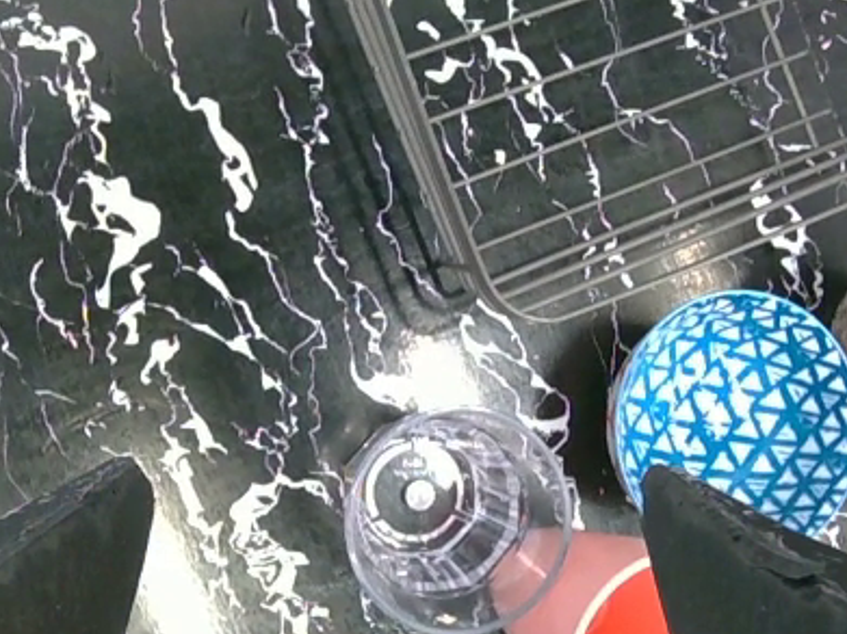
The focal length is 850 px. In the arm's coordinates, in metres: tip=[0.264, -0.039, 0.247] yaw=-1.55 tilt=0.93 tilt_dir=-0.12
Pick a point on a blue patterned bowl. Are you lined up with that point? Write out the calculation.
Blue patterned bowl: pixel (737, 392)
Going straight down, the gripper lands at: (308, 436)
Offset right in the image ≈ 0.187 m
Offset up in the image ≈ 0.021 m
Image right, in the arm's axes = (cos(yaw), sin(yaw)) = (cos(-1.55), sin(-1.55)) = (0.021, -1.000)
Image up, in the arm's axes = (-sin(yaw), cos(yaw)) = (1.000, 0.021)
Move = offset right * image right + offset up * image up = 0.187 * (0.021, -1.000) + 0.021 * (1.000, 0.021) = (0.025, -0.187) m
Target = tip + move = (0.264, -0.039) + (0.025, -0.187) = (0.289, -0.226) m
Distance to move = sqrt(0.025^2 + (-0.187)^2) = 0.189 m
Lined up (within 0.02 m)? 0.189 >= 0.02, so no
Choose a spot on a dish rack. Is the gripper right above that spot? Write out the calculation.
Dish rack: pixel (655, 57)
Going straight down, the gripper lands at: (308, 436)
Offset right in the image ≈ 0.167 m
Offset up in the image ≈ 0.189 m
Image right, in the arm's axes = (cos(yaw), sin(yaw)) = (cos(-1.55), sin(-1.55)) = (0.021, -1.000)
Image up, in the arm's axes = (-sin(yaw), cos(yaw)) = (1.000, 0.021)
Move = offset right * image right + offset up * image up = 0.167 * (0.021, -1.000) + 0.189 * (1.000, 0.021) = (0.193, -0.163) m
Target = tip + move = (0.264, -0.039) + (0.193, -0.163) = (0.457, -0.202) m
Distance to move = sqrt(0.193^2 + (-0.163)^2) = 0.253 m
Lined up (within 0.02 m)? 0.253 >= 0.02, so no
